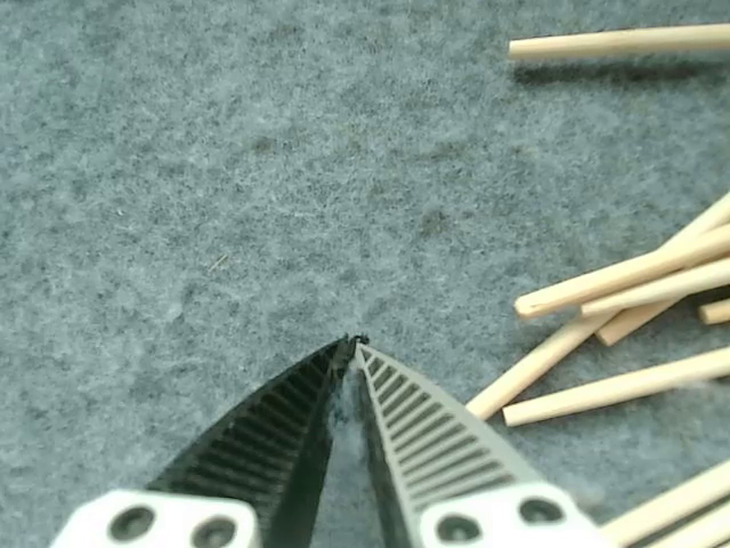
<question>what depth is the spot at x=187, y=470 at
I need it in cm.</question>
<answer>8.4</answer>
<question>What's the distance from my viewpoint to the spot at x=69, y=393 in cm?</question>
<answer>14.0</answer>
<question>What distance is the spot at x=97, y=529 from the camera at in cm?</question>
<answer>7.0</answer>
<question>I need to know if the spot at x=618, y=256 is closer than 5 cm to the camera.</question>
<answer>No</answer>
<question>Tell me the distance from the viewpoint to the spot at x=266, y=112. I need it in cm.</question>
<answer>14.0</answer>
